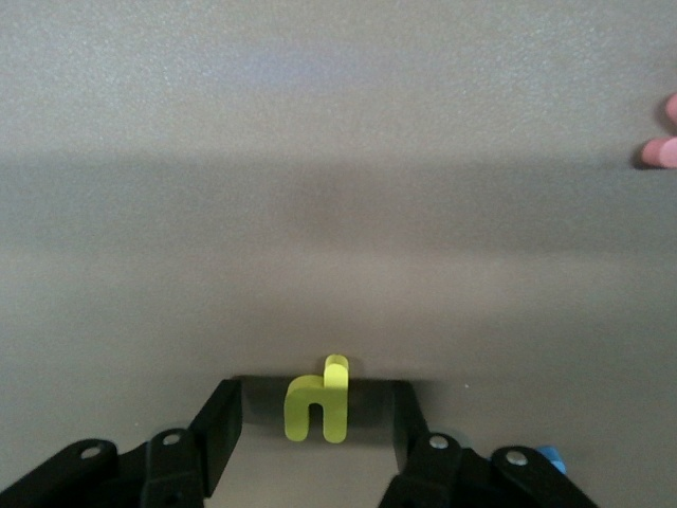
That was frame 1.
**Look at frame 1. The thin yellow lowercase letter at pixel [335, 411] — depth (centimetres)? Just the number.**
14.4

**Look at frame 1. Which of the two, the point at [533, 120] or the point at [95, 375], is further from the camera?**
point at [95, 375]

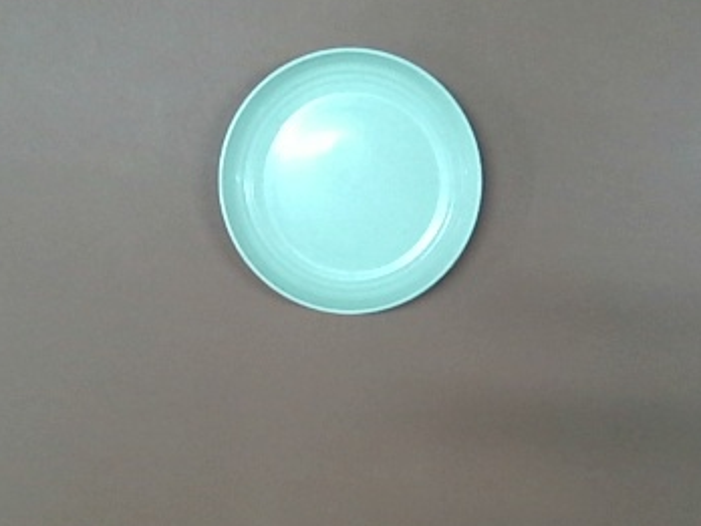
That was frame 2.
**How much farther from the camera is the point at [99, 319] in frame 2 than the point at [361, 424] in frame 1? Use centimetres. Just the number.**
48.5

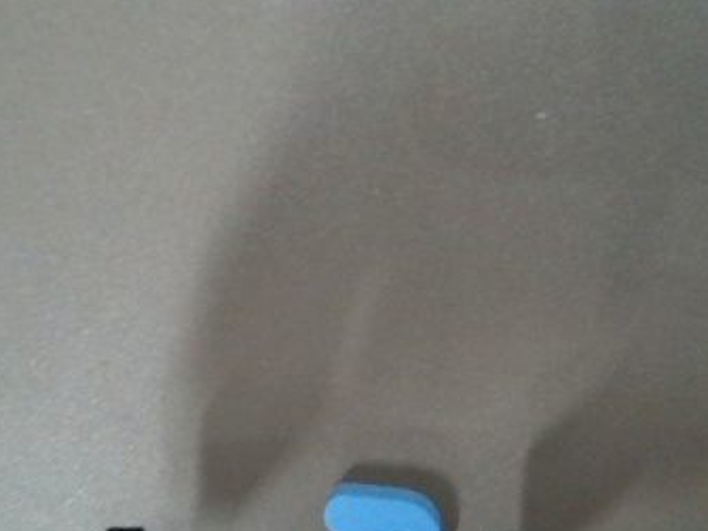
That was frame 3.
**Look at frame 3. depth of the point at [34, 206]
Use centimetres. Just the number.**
16.4

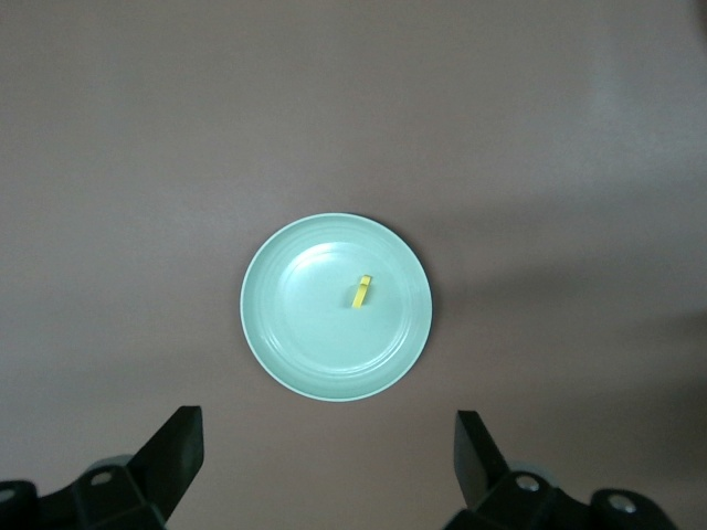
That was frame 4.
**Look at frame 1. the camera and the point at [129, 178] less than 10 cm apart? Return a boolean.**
false

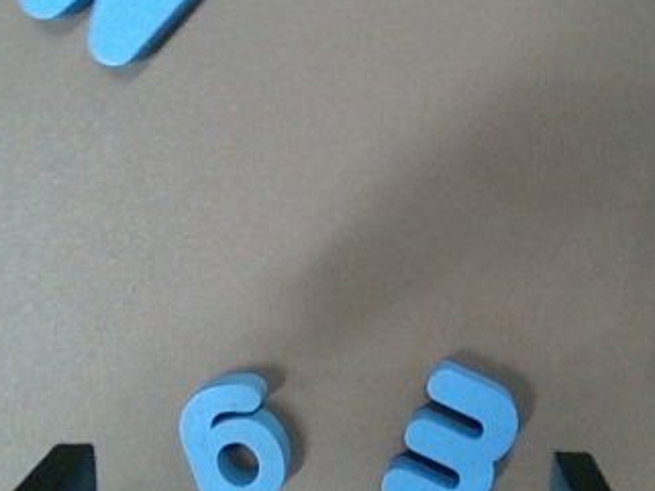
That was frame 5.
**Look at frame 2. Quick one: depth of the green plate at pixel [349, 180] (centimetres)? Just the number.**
61.3

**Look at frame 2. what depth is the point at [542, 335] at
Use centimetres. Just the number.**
62.4

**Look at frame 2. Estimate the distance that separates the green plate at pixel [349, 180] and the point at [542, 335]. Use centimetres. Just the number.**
19.8

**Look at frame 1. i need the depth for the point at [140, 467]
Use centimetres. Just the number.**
10.8

